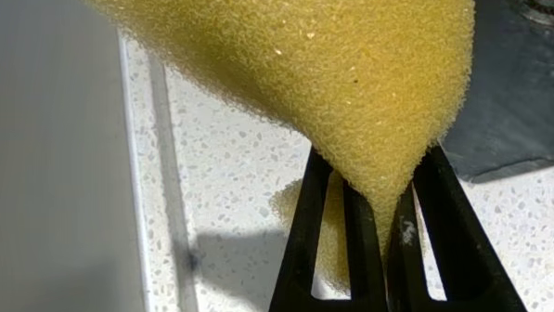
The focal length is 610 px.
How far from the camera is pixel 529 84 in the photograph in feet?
2.05

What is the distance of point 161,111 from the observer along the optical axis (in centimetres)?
35.0

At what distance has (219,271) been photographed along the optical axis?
0.34 m

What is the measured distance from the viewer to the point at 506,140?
60.2 centimetres

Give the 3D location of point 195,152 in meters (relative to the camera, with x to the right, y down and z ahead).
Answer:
(-0.050, -0.002, 0.382)

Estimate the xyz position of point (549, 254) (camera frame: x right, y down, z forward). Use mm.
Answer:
(152, 55, 326)

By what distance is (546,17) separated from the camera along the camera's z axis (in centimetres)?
65.6

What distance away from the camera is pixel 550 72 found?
62.8 centimetres

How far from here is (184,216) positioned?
356mm

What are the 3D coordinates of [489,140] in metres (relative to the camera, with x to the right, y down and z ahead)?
(0.219, -0.016, 0.606)

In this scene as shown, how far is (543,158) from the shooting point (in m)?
0.59

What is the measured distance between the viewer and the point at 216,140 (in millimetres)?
387
